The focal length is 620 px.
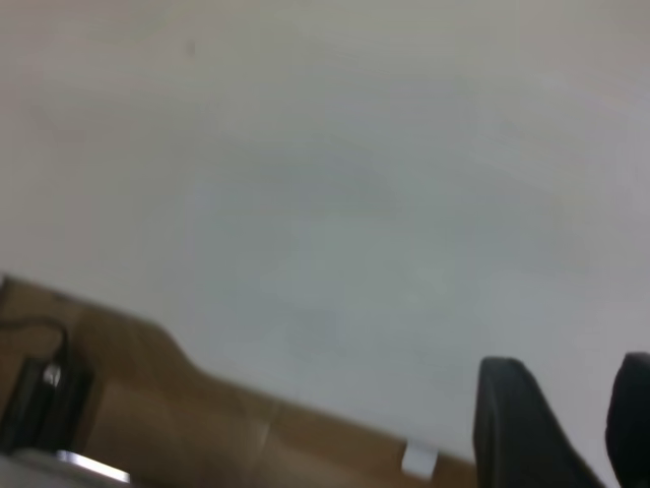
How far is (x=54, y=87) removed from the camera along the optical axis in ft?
1.764

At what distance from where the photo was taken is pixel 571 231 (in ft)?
1.587

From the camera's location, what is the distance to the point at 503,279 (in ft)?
1.544

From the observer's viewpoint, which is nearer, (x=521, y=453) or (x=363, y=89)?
(x=521, y=453)

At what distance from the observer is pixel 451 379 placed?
44.5cm

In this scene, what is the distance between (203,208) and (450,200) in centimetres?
19.8

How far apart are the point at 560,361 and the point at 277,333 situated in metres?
0.205

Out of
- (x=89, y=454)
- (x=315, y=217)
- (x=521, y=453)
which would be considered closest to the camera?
(x=521, y=453)

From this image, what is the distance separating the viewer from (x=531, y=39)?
21.58 inches

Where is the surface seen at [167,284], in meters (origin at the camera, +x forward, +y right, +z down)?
(0.474, -0.117, 0.027)

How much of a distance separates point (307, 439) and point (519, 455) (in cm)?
36.1

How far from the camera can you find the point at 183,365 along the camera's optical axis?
1.485 ft

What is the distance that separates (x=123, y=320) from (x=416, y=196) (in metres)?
0.247

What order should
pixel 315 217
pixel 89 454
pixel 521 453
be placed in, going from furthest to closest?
pixel 315 217, pixel 89 454, pixel 521 453

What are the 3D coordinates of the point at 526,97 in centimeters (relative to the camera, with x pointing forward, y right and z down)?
(52.7, 17.5, -12.9)

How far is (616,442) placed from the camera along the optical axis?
0.126 meters

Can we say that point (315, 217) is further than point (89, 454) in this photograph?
Yes

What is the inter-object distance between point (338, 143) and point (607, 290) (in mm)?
237

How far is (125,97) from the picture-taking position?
53.3cm

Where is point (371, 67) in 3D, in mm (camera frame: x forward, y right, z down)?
(540, 45, -158)

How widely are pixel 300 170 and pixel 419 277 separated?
0.429 feet

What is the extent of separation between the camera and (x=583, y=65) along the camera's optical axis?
538 mm

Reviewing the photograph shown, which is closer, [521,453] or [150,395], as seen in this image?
[521,453]
